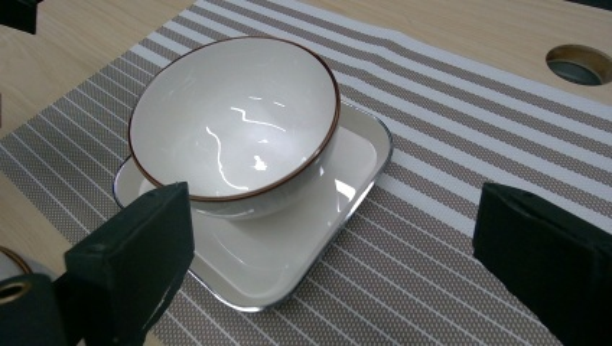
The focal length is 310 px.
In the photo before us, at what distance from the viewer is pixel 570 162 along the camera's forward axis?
0.685 feet

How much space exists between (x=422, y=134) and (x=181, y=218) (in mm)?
195

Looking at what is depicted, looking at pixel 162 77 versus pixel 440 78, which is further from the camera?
pixel 440 78

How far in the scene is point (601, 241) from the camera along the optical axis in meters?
0.060

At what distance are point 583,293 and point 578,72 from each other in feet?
0.925

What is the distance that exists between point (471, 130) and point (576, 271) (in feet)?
0.616

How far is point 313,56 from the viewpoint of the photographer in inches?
7.18

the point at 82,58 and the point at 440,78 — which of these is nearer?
the point at 440,78

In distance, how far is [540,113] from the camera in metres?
0.232

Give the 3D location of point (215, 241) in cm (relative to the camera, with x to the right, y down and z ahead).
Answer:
(-5.7, 4.4, 20.1)

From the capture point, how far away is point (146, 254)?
0.067 m

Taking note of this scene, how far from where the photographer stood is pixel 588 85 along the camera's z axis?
24.5cm

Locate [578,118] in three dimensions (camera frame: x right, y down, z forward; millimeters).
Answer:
(199, -39, 227)

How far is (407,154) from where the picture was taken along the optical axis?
22.3 centimetres

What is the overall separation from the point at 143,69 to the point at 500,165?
315 millimetres

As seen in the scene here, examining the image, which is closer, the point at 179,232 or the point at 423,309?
the point at 179,232

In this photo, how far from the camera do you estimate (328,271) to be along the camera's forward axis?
186 mm

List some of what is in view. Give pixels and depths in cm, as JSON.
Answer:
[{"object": "white square plate", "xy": [289, 244], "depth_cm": 19.5}]
